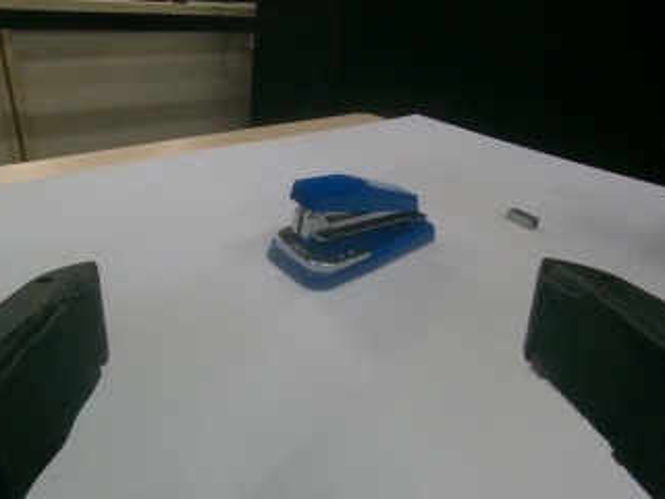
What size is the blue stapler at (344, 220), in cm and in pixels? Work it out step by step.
Physical span ≈ 10.8 cm
Opposite edges: (269, 257), (404, 192)
Span in pixels = √((404 - 269)² + (257 - 192)²) = 150 px
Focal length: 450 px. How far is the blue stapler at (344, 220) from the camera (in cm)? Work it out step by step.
Distance from the camera = focal length × physical span / span in pixels = 450 × 10.8 / 150 = 32.4 cm
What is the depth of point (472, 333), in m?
0.261
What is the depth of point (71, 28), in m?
1.290
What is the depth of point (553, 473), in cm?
18.7
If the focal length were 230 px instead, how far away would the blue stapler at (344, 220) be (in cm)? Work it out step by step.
Distance from the camera = focal length × physical span / span in pixels = 230 × 10.8 / 150 = 16.6 cm
